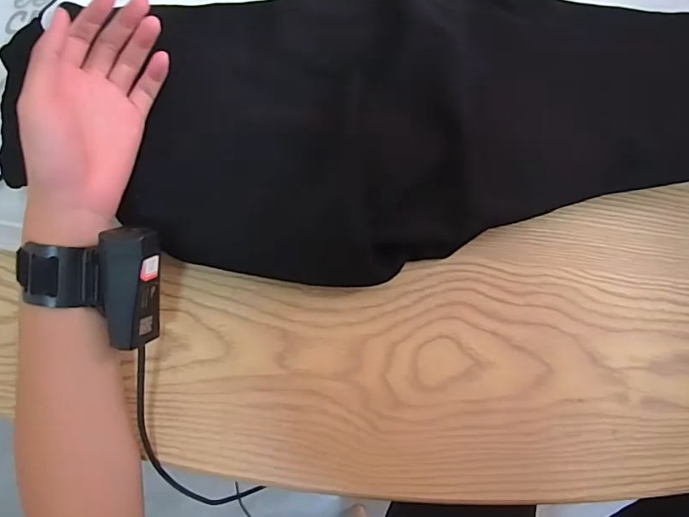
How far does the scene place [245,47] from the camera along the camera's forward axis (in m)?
0.353

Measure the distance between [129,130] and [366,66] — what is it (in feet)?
0.551

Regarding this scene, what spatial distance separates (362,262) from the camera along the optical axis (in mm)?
320

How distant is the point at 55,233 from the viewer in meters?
0.266

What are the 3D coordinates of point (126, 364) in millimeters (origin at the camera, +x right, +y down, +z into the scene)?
(-145, 70, 319)

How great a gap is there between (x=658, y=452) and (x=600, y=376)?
8.2 centimetres

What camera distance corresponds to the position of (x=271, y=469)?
1.071 feet

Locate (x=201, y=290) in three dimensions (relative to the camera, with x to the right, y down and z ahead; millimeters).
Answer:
(-98, 22, 347)

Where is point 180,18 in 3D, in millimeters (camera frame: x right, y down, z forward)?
(-135, -186, 369)

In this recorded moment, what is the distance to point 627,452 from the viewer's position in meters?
0.323

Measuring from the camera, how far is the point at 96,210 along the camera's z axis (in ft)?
0.931

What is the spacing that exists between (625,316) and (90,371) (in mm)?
363

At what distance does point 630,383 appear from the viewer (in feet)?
1.092

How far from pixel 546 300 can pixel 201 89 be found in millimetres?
281

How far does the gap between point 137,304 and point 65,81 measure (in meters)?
0.140

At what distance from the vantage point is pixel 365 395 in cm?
33.3

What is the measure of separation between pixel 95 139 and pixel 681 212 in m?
0.432

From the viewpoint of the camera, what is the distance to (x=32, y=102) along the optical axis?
0.250 meters
